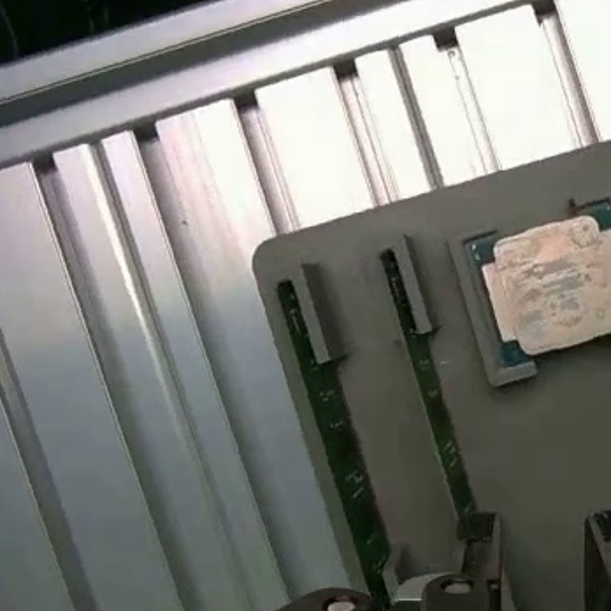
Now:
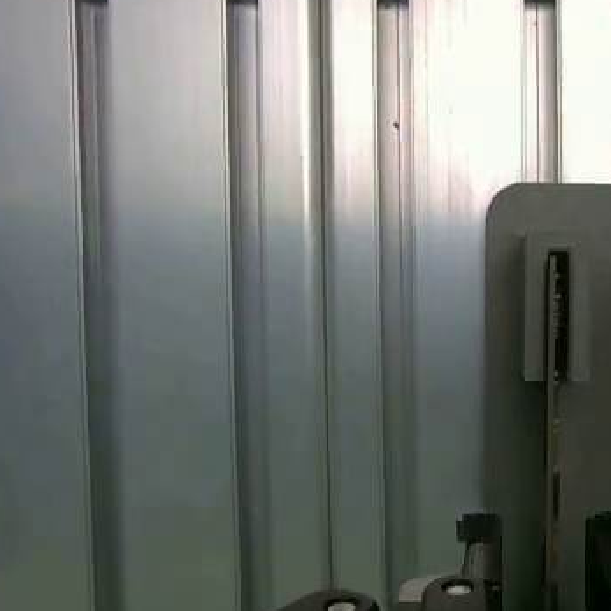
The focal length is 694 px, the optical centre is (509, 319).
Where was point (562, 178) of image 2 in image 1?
[296, 226]
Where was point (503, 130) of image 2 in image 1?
[249, 206]
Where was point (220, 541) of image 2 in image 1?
[147, 544]
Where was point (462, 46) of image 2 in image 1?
[204, 157]
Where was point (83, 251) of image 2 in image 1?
out of view
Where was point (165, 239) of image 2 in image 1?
[46, 351]
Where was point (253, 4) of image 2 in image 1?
[57, 172]
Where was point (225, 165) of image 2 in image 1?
[70, 289]
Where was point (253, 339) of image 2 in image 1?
[127, 400]
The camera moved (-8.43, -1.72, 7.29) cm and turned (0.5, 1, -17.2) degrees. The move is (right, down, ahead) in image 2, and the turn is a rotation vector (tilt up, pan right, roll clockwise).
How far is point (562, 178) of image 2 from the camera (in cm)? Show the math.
In image 1: (296, 226)
Lens distortion: small
Without the rotation = (296, 226) rotated by (-0.5, -1, 17.2) degrees = (320, 171)
Parallax in x = 320 - 562 = -242 px
Pixels from centre = 320 - 509 = -189 px
Depth = (focal length × move right - pixels from centre × move ahead) / parallax = (694 × (-8.43) - (-189) × 7.29) / (-242) = (-5850.42 - (-1377.81)) / (-242) = -4472.61 / (-242) = 18.5 cm
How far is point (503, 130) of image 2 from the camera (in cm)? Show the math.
In image 1: (249, 206)
Lens distortion: small
Without the rotation = (249, 206) rotated by (-0.5, -1, 17.2) degrees = (280, 138)
Parallax in x = 280 - 503 = -223 px
Pixels from centre = 280 - 509 = -229 px
Depth = (focal length × move right - pixels from centre × move ahead) / parallax = (694 × (-8.43) - (-229) × 7.29) / (-223) = (-5850.42 - (-1669.41)) / (-223) = -4181.01 / (-223) = 18.7 cm
